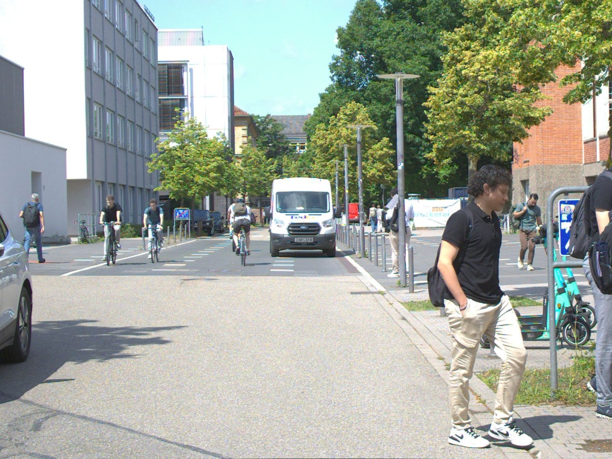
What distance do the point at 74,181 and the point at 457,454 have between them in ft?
183

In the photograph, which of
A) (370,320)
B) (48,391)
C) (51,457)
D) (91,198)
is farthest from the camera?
(91,198)

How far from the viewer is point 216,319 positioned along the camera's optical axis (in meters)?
17.5

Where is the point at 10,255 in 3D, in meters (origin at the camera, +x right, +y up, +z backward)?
(-2.41, -0.21, -10.73)

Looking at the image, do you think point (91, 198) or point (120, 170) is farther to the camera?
point (120, 170)

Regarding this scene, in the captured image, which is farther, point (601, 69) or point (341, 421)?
point (601, 69)

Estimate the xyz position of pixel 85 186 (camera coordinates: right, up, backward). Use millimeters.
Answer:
(-11735, 2283, -70037)

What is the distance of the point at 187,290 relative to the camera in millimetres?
23300

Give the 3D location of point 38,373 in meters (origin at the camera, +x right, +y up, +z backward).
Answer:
(-2.44, -1.31, -12.01)

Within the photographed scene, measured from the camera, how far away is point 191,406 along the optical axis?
398 inches

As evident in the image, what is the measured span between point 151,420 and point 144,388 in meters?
1.73

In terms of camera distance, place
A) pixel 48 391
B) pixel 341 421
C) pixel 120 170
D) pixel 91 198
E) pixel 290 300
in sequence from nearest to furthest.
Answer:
pixel 341 421
pixel 48 391
pixel 290 300
pixel 91 198
pixel 120 170

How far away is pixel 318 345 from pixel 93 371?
10.0ft

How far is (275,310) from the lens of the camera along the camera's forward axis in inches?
751

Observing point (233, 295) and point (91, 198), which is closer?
point (233, 295)

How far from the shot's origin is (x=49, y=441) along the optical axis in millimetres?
8572

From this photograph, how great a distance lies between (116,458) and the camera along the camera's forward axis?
315 inches

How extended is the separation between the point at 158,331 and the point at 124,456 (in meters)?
7.64

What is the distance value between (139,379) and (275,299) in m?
9.52

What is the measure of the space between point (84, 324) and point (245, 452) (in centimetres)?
879

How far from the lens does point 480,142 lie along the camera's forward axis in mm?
18743

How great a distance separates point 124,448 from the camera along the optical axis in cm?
827

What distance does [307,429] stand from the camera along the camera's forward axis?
906cm
